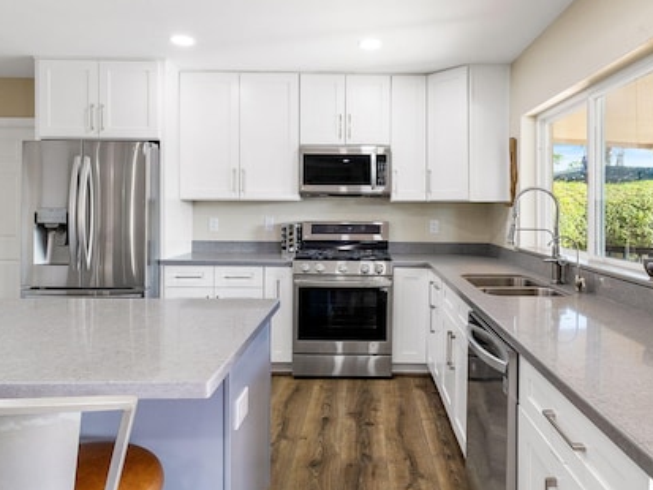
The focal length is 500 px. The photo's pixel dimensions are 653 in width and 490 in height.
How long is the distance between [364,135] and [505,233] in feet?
4.35

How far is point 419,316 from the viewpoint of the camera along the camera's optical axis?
3.67 meters

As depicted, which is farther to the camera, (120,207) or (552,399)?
(120,207)

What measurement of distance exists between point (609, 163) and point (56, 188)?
351 centimetres

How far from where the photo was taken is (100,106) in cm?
369

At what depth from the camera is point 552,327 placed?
1555 millimetres

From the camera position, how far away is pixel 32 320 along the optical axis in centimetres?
179

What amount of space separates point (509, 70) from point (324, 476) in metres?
2.94

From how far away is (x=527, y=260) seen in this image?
3.05 meters

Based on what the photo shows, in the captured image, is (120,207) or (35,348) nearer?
(35,348)

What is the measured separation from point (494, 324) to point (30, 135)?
4311 mm

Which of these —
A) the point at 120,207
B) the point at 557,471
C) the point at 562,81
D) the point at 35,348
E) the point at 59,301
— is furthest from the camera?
the point at 120,207

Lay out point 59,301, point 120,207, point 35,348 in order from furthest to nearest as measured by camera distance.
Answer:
point 120,207 > point 59,301 > point 35,348

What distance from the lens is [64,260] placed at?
3618 millimetres

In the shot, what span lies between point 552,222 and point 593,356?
211cm

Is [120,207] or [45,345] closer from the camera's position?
[45,345]

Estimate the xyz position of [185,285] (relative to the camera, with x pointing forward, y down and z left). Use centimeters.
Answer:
(376, 29, 101)

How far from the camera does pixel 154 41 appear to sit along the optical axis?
10.7 feet

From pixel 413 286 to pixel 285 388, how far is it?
1158mm

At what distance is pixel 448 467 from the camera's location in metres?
2.41

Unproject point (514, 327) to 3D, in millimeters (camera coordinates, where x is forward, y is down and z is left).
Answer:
(1560, 266, -608)

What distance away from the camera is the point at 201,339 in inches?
57.9

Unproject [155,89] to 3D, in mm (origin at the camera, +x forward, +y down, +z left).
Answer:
(3667, -1131, 1219)
